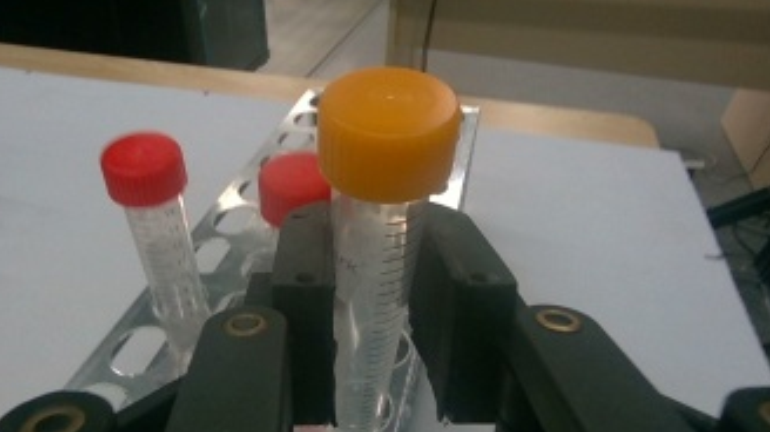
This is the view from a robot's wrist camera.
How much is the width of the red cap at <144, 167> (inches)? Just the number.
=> 0.8
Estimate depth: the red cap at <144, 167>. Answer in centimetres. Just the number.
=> 13.0
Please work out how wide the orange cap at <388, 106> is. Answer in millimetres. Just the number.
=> 17
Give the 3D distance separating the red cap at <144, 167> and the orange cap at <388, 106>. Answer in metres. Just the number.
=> 0.086
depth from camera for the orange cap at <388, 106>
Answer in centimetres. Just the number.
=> 6.3
